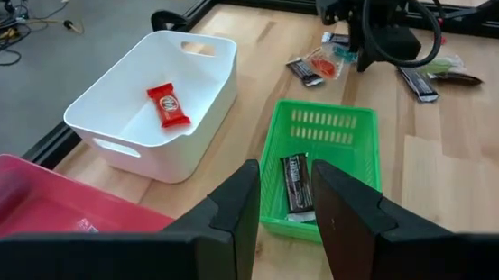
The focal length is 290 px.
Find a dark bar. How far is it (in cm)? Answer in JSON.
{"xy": [295, 184], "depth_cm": 31.7}
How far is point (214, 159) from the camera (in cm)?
36.0
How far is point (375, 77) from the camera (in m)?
0.453
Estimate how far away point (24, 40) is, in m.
2.328
